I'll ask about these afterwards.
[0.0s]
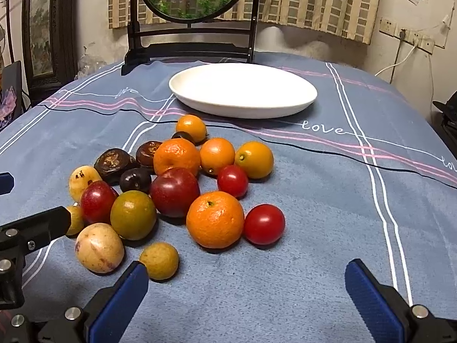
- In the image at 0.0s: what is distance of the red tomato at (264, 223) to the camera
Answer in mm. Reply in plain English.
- The z-distance from the camera to the red tomato at (264, 223) is 172 mm.
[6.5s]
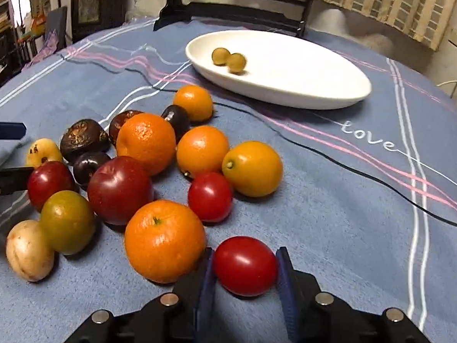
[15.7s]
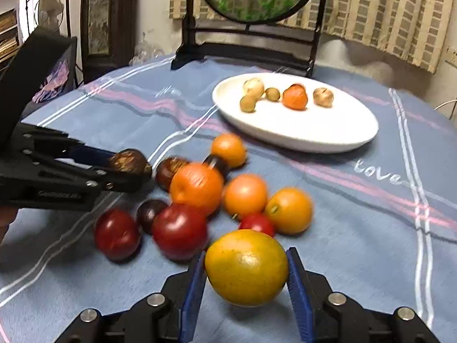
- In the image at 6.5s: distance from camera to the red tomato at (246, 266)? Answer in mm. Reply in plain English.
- By my estimate, the red tomato at (246, 266) is 101 mm from the camera.
